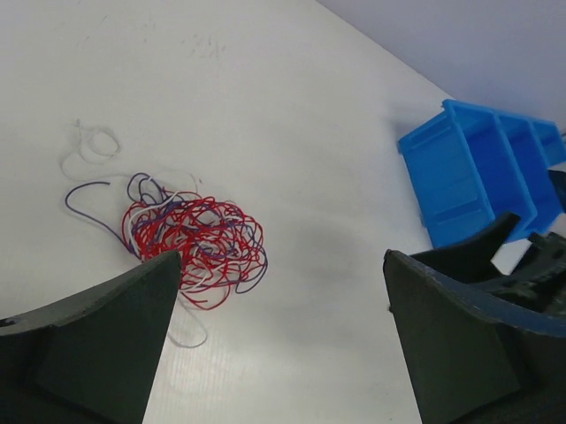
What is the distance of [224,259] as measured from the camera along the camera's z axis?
0.356 metres

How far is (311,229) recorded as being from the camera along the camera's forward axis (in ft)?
1.497

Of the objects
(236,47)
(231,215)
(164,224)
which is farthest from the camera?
(236,47)

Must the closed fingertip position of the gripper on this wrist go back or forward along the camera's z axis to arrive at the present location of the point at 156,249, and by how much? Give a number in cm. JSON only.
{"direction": "forward", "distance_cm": 18.3}

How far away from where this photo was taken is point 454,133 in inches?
20.76

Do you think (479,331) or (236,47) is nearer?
(479,331)

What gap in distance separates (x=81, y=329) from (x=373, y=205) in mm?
495

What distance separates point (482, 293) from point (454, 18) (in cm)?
70.5

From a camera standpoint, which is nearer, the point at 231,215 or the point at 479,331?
the point at 479,331

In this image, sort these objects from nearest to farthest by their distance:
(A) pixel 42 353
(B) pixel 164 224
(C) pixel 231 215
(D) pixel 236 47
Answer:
(A) pixel 42 353, (B) pixel 164 224, (C) pixel 231 215, (D) pixel 236 47

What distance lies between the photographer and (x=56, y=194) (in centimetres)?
31.1

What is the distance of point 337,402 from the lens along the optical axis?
1.316 feet

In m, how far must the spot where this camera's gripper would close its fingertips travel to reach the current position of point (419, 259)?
0.228

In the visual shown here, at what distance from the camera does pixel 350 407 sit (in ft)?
1.339

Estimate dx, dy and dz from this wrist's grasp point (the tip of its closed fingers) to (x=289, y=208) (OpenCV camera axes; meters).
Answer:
(0.007, -0.028, 0.298)

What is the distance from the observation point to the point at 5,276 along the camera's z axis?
27.6 centimetres

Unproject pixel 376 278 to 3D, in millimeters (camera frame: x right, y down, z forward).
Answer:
(129, 87, 492)

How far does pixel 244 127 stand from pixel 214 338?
0.849ft

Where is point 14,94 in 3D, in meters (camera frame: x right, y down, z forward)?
(-0.251, -0.114, 0.318)

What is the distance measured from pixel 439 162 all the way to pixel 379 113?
5.52 inches

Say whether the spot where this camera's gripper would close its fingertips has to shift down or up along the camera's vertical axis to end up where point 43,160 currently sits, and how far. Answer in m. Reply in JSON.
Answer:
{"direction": "up", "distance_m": 0.069}

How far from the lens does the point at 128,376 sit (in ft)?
0.327

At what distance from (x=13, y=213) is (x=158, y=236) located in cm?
11.8

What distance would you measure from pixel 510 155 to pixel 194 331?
0.586 meters

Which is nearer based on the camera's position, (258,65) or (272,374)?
(272,374)

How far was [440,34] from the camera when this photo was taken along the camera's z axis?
66.2 cm

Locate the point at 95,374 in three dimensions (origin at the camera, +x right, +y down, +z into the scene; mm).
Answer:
(-46, 38, 83)
